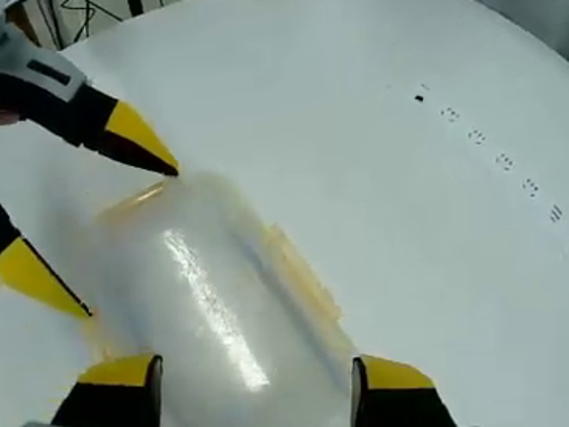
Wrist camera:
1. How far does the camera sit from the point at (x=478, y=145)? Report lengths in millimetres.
314
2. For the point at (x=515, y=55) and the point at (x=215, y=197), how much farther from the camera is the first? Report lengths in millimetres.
201
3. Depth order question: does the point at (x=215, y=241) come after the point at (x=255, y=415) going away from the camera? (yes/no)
Yes.
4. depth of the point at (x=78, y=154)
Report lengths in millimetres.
297
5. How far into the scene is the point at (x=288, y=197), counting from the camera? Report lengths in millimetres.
270
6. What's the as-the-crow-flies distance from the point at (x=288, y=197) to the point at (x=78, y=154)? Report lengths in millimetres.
230
